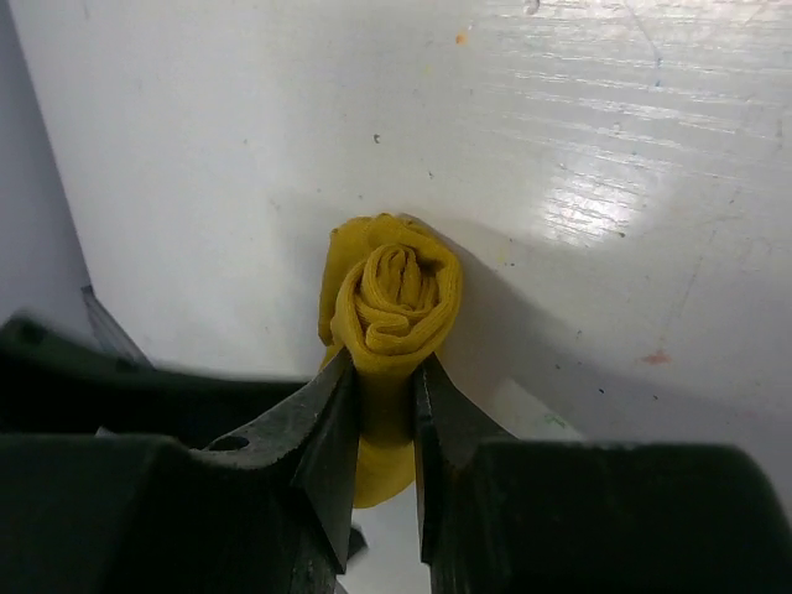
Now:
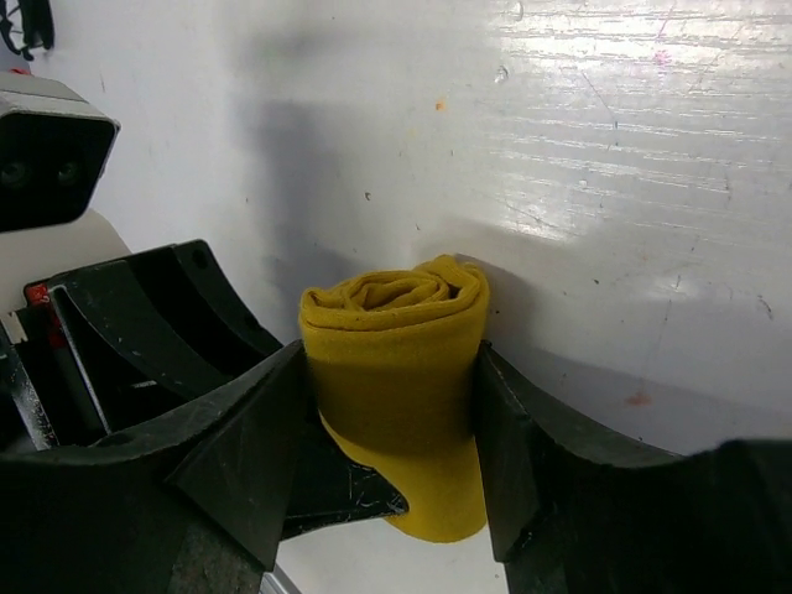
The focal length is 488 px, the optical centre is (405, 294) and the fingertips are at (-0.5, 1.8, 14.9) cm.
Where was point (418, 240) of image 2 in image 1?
[430, 188]
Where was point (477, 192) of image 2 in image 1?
[496, 136]
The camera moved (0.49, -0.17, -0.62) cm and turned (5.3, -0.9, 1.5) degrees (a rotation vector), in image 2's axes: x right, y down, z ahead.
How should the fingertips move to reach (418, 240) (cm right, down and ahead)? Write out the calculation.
In image 1: (430, 188)
Lens distortion: small
With the camera's turn undone = (430, 188) rotated by (-5.3, 0.9, -1.5) degrees = (435, 234)
Disparity in x = 435 - 418 = 17 px
Pixels from centre = 435 - 405 = 30 px
Depth = (focal length * move right - pixels from centre * move ahead) / disparity = (488 * 0.49 - 30 * (-0.62)) / 17 = (239.12 - (-18.6)) / 17 = 257.72 / 17 = 15.2 cm
Right of the camera = (x - centre x) * depth / focal length = (418 - 405) * 15.2 / 488 = 0.4 cm
Down from the camera = (y - centre y) * depth / focal length = (240 - 294) * 15.2 / 488 = -1.7 cm
From the fingertips = (right, down, depth) - fingertips = (0.4, -1.7, 15.2) - (-0.5, 1.8, 14.9) = (0.9, -3.5, 0.3) cm
Would closing now pinch that exact spot? no
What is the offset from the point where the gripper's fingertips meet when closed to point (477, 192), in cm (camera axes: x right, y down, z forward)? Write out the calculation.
In image 1: (496, 136)
Lens distortion: small
With the camera's turn undone = (496, 136) rotated by (-5.3, 0.9, -1.5) degrees = (498, 182)
Disparity in x = 498 - 477 = 21 px
Pixels from centre = 498 - 405 = 93 px
Depth = (focal length * move right - pixels from centre * move ahead) / disparity = (488 * 0.49 - 93 * (-0.62)) / 21 = (239.12 - (-57.66)) / 21 = 296.78 / 21 = 14.1 cm
Right of the camera = (x - centre x) * depth / focal length = (477 - 405) * 14.1 / 488 = 2.1 cm
Down from the camera = (y - centre y) * depth / focal length = (192 - 294) * 14.1 / 488 = -2.9 cm
From the fingertips = (right, down, depth) - fingertips = (2.1, -2.9, 14.1) - (-0.5, 1.8, 14.9) = (2.6, -4.7, -0.8) cm
Would closing now pinch that exact spot? no
